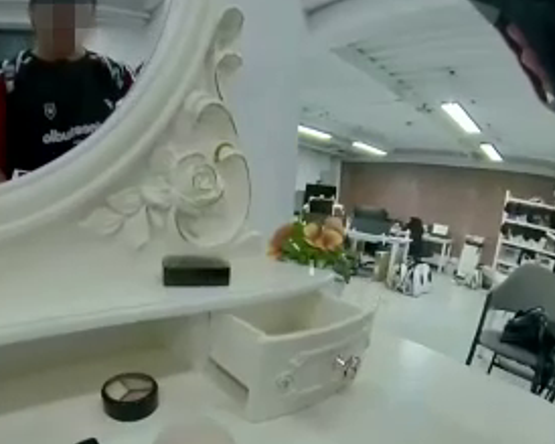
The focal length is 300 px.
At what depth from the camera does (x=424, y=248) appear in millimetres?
5630

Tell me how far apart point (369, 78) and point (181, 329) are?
153.86 inches

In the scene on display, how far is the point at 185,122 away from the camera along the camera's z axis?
348 millimetres

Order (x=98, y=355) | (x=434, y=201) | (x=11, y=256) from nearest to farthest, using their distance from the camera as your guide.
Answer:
(x=11, y=256), (x=98, y=355), (x=434, y=201)

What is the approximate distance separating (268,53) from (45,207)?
1.297 feet

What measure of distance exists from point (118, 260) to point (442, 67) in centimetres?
401.6

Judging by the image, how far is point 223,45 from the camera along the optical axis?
1.243ft

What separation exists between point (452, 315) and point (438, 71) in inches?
110.53

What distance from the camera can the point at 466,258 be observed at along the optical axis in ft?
17.77

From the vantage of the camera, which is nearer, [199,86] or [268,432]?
[268,432]

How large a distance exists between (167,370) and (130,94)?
0.29 meters

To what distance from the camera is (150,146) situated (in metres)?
0.32

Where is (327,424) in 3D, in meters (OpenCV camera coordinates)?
(0.049, 0.162, 0.219)

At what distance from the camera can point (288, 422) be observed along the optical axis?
215mm

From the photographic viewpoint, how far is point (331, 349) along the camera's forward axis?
24.3 centimetres

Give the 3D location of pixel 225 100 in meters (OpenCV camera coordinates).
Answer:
(-0.059, -0.154, 0.388)

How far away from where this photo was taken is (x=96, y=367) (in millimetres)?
246

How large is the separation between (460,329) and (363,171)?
11.109 feet

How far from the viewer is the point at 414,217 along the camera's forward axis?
557.5cm

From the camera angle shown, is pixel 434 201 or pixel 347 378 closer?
pixel 347 378

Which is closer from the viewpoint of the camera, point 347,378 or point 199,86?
point 347,378

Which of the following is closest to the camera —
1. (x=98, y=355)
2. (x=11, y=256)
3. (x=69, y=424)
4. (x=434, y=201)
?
(x=69, y=424)

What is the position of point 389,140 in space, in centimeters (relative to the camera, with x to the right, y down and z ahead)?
(185.3, -136.7, 526.3)
